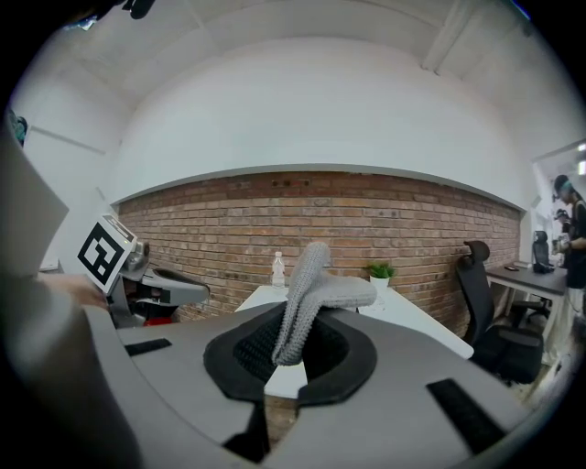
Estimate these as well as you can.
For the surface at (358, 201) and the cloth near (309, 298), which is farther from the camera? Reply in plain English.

The surface at (358, 201), I'd say.

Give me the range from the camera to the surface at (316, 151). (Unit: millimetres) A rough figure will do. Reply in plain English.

Roughly 650 mm from the viewpoint.

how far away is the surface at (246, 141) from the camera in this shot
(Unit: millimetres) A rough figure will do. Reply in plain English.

687 mm from the camera.

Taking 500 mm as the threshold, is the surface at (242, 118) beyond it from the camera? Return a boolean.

True

